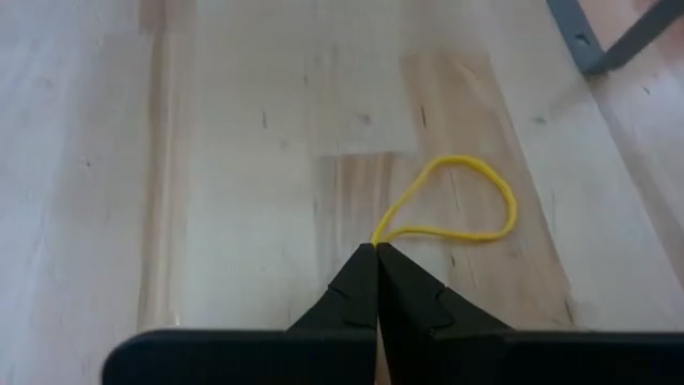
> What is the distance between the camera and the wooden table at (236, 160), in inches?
5.1in.
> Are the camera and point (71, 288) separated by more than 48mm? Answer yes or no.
Yes.
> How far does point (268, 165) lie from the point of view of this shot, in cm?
13.0cm.
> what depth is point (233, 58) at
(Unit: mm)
146mm.
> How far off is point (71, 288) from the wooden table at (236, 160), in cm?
6.6cm.
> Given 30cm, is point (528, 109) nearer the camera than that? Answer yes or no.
Yes.
